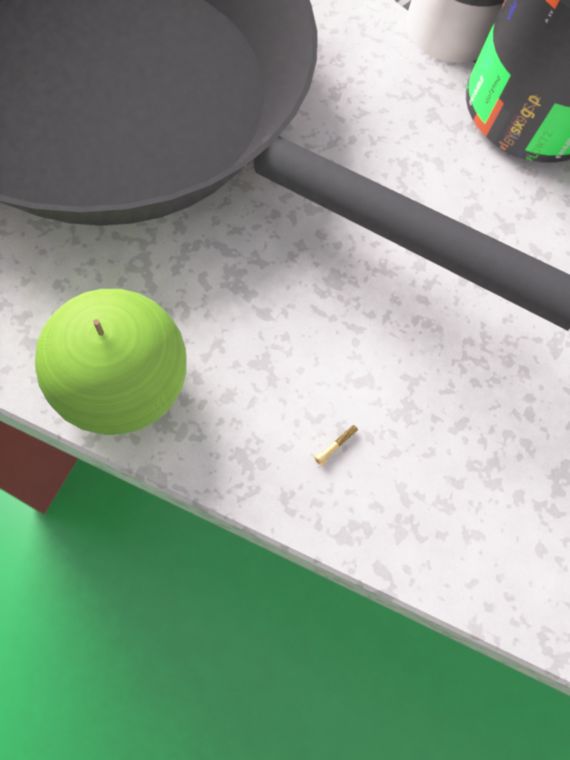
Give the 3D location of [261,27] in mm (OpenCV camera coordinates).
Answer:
(-14, -215, 381)

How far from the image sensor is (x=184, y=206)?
33.8cm

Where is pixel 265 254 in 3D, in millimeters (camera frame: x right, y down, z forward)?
(-11, -69, 342)

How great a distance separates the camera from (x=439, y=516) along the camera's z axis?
0.977 feet

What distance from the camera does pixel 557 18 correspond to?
0.301m

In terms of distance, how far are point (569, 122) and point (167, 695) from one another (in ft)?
3.302

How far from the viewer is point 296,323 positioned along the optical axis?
1.076ft

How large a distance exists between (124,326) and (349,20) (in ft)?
0.944

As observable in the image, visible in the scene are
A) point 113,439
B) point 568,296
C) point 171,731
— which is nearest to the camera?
point 568,296

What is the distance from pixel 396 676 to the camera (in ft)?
3.491

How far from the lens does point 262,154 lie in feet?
1.031

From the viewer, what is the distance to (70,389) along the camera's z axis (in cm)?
25.1

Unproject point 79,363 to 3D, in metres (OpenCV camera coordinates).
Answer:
(-0.082, -0.007, 0.248)

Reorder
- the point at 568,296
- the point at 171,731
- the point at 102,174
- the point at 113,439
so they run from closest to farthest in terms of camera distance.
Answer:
1. the point at 568,296
2. the point at 113,439
3. the point at 102,174
4. the point at 171,731

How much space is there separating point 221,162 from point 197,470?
0.177 metres

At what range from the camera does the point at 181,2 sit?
399 millimetres

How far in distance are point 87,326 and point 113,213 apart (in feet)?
0.248

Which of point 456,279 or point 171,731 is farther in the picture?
point 171,731

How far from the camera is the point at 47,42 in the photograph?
37.7cm

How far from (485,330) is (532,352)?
0.027 meters

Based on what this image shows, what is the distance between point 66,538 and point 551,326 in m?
0.971

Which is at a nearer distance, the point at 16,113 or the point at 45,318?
the point at 45,318
